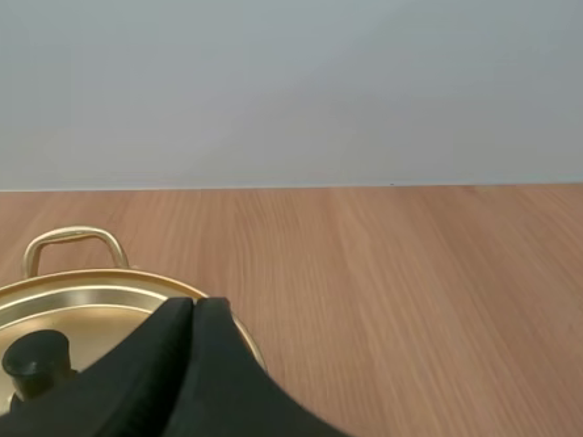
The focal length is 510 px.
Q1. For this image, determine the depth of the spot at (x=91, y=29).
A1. approx. 41.4cm

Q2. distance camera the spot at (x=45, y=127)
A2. approx. 45.8cm

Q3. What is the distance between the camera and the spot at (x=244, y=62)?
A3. approx. 43.8cm

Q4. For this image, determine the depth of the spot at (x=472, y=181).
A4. approx. 51.3cm

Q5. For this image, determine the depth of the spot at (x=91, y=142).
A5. approx. 46.9cm

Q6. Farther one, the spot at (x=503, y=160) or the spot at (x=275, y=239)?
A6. the spot at (x=503, y=160)

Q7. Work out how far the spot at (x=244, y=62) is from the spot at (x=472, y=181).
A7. approx. 25.0cm

